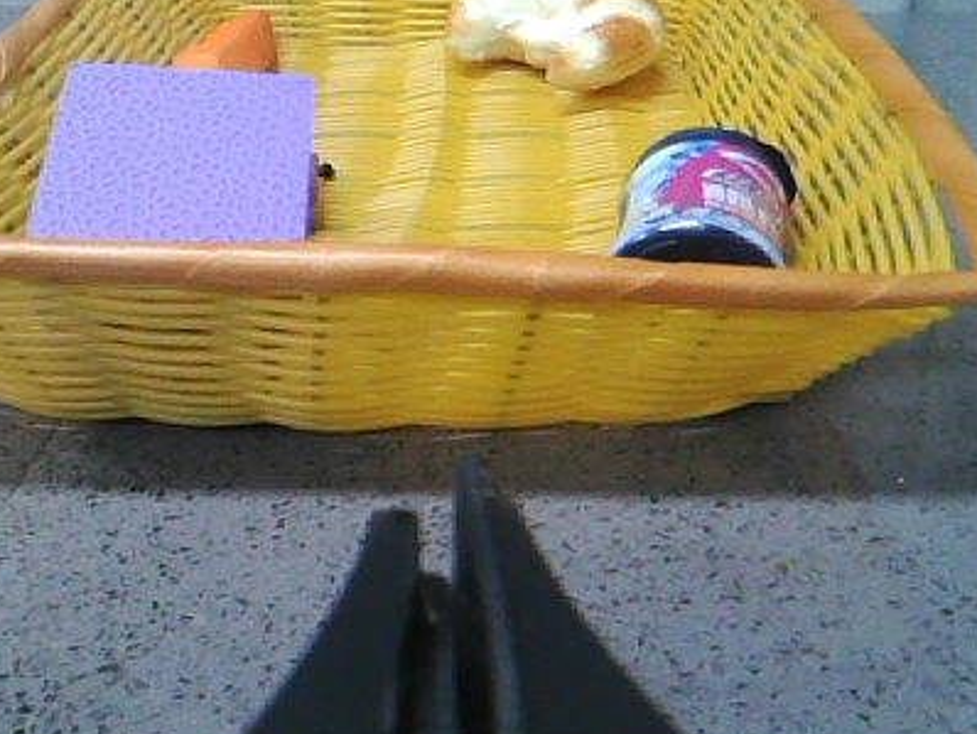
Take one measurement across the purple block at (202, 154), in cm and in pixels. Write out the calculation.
Actual size ≈ 6.0 cm
Edge pixels: (47, 149), (312, 158)
Apparent size = √((312 - 47)² + (158 - 149)²) = 265 px
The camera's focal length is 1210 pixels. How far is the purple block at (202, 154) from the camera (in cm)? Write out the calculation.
Depth = focal length × actual size / apparent size = 1210 × 6.0 / 265 = 27.4 cm
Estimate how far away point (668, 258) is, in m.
0.291
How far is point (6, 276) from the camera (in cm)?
24.9
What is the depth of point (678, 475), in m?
0.287
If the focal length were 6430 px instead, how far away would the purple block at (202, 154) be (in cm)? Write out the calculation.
Depth = focal length × actual size / apparent size = 6430 × 6.0 / 265 = 145.6 cm
